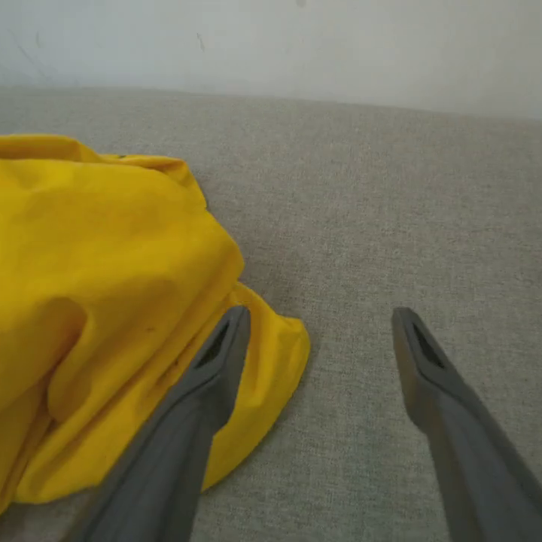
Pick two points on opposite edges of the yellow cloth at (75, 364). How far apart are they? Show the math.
Real size ~ 14.1 cm
Endpoints: (75, 141), (75, 491)
Apparent size = 491 - 141 = 350 px
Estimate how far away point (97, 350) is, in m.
0.122
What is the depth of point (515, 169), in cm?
28.2
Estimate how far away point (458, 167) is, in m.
0.280
